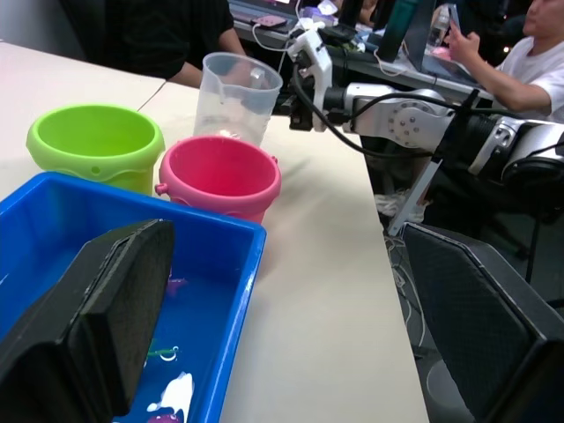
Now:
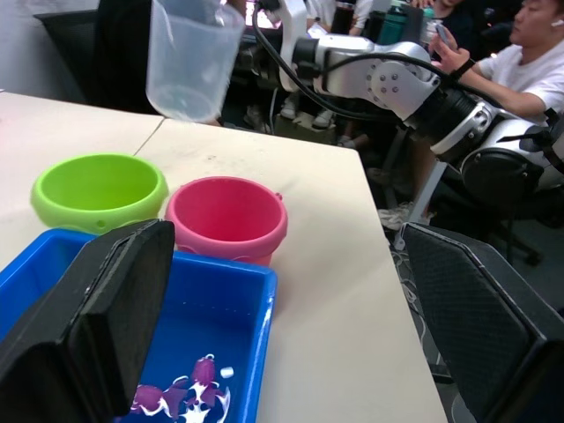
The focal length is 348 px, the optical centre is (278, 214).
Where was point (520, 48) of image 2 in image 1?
[531, 39]
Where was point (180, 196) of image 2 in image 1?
[176, 151]
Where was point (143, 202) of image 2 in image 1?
[138, 153]
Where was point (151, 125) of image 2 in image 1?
[153, 86]
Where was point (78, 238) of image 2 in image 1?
[73, 182]
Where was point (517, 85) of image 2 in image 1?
[526, 77]
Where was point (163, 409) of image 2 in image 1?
hidden
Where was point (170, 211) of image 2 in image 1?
[165, 163]
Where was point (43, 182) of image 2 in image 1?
[40, 127]
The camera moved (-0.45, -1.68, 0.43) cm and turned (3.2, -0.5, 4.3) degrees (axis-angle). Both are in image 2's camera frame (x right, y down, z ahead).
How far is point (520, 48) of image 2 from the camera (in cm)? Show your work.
Same point in image 1: (531, 39)
Lens distortion: too large to triangulate
Depth by eye ≈ 102.2 cm
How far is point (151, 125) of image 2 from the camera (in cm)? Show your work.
Same point in image 1: (153, 86)
Lens distortion: small
Without the rotation = (153, 86) rotated by (-3.2, 0.5, -4.3) degrees = (150, 117)
Disparity in y = 117 - 125 = -8 px, too small to triangulate
Depth by eye ≈ 61.0 cm
